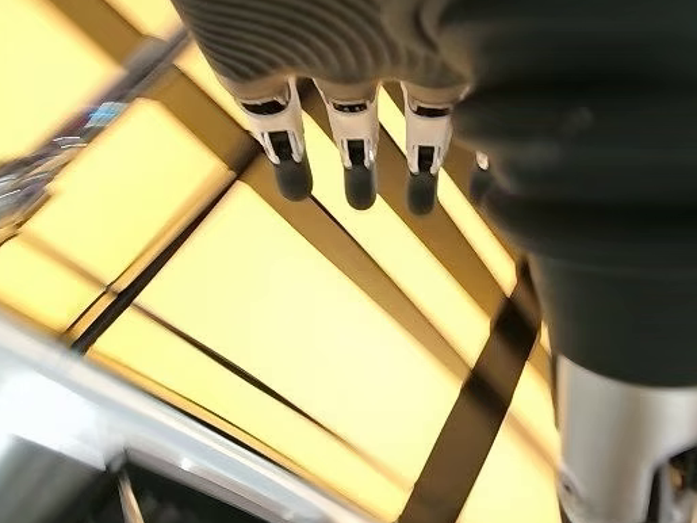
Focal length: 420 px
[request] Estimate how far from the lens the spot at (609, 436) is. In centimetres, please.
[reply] 6.7 centimetres
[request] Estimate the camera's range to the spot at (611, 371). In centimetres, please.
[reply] 6.3 centimetres
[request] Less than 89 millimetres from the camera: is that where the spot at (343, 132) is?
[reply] no
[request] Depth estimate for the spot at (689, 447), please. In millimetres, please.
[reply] 65 millimetres
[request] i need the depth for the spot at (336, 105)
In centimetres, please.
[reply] 14.5 centimetres
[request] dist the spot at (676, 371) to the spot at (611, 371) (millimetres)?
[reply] 9 millimetres
